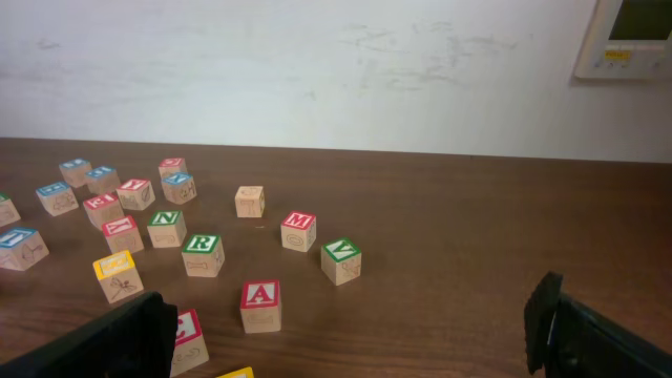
Quick sanity check: is the cube at (x=24, y=250) closer than 70 cm to the end effector tips? Write 1 for yes and 0 for no. 1
what's the side-to-side gap from the fingers to the block at (x=259, y=302)
In cm, please. left: 6.0 cm
